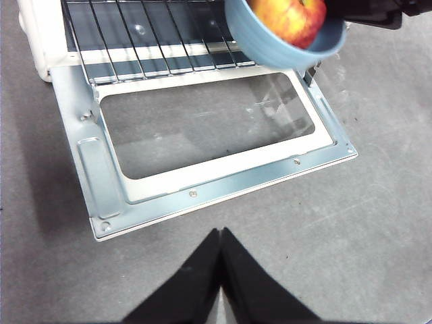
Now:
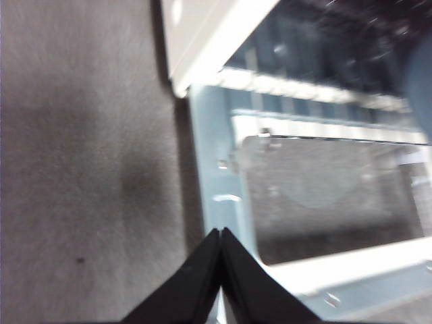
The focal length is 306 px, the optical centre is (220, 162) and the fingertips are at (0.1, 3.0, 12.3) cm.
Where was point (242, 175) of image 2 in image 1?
[99, 122]
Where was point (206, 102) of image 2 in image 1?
[66, 78]
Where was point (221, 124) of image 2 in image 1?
[81, 91]
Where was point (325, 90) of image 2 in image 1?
[178, 48]
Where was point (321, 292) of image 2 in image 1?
[182, 190]
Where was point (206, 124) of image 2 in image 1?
[67, 93]
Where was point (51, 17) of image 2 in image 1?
out of view
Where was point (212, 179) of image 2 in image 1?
[75, 130]
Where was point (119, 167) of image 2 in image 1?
[18, 144]
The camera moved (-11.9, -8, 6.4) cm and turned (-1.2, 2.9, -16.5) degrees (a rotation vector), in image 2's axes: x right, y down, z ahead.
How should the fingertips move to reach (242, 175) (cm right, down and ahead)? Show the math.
In image 1: (99, 122)
Lens distortion: small
Corrected for the turn = (99, 122) rotated by (1.2, -2.9, 16.5) degrees = (98, 79)
Disparity in x = 98 - 242 = -144 px
Pixels from centre = 98 - 220 = -122 px
Depth = (focal length · move right - pixels from centre · move ahead) / disparity = (306 · (-11.9) - (-122) · 6.4) / (-144) = (-3641.4 - (-780.8)) / (-144) = -2860.6 / (-144) = 19.9 cm
Right of the camera = (x - centre x) · depth / focal length = (242 - 220) · 19.9 / 306 = 1.4 cm
Down from the camera = (y - centre y) · depth / focal length = (175 - 162) · 19.9 / 306 = 0.8 cm
From the fingertips = (right, down, depth) - fingertips = (1.4, 0.8, 19.9) - (0.1, 3.0, 12.3) = (1.3, -2.2, 7.6) cm
Between the fingers? no
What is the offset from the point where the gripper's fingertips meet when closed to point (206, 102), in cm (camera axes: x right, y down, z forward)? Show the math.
In image 1: (66, 78)
Lens distortion: small
Corrected for the turn = (66, 78) rotated by (1.2, -2.9, 16.5) degrees = (78, 25)
Disparity in x = 78 - 206 = -128 px
Pixels from centre = 78 - 220 = -142 px
Depth = (focal length · move right - pixels from centre · move ahead) / disparity = (306 · (-11.9) - (-142) · 6.4) / (-128) = (-3641.4 - (-908.8)) / (-128) = -2732.6 / (-128) = 21.3 cm
Right of the camera = (x - centre x) · depth / focal length = (206 - 220) · 21.3 / 306 = -1.0 cm
Down from the camera = (y - centre y) · depth / focal length = (102 - 162) · 21.3 / 306 = -4.2 cm
From the fingertips = (right, down, depth) - fingertips = (-1.0, -4.2, 21.3) - (0.1, 3.0, 12.3) = (-1.1, -7.2, 9.0) cm
Between the fingers? no
